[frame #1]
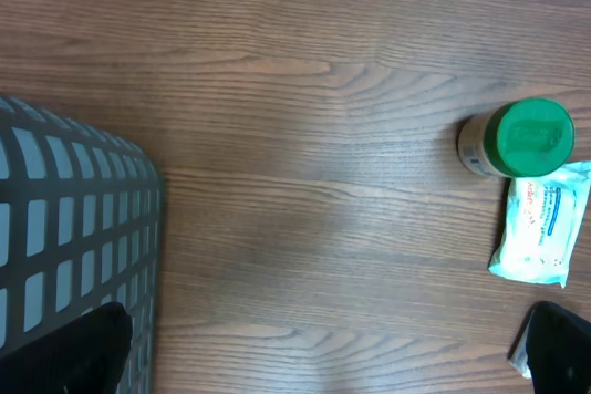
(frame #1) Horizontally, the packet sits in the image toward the right.
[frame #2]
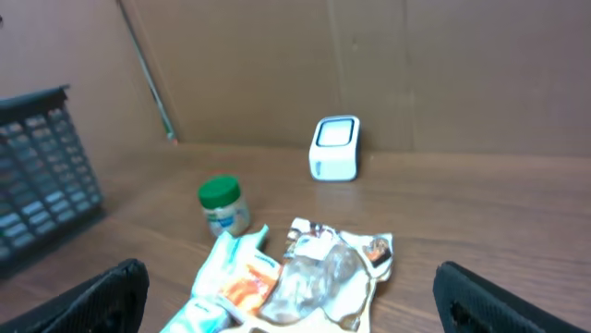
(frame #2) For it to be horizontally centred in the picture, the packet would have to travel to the right.
